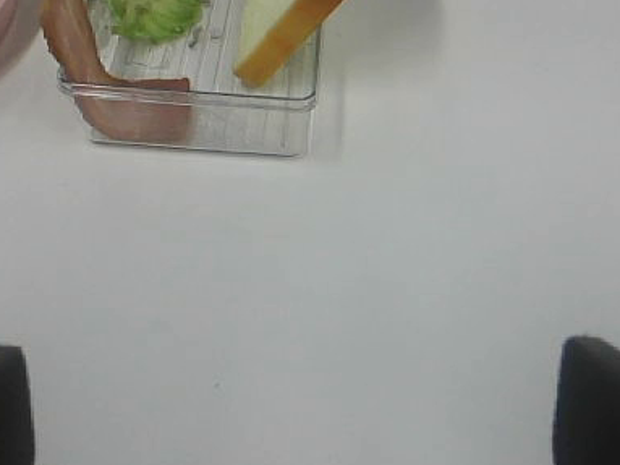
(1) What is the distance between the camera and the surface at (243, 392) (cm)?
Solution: 36.0 cm, roughly.
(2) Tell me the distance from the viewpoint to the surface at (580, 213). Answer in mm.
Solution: 422 mm or so.
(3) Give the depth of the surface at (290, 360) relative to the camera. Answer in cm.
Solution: Approximately 36.9 cm.
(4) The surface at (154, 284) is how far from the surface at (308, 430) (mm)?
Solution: Somewhere around 102 mm.
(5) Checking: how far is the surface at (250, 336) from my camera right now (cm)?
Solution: The surface at (250, 336) sits about 37.5 cm away.
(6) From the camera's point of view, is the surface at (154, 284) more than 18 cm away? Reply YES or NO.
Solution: YES.
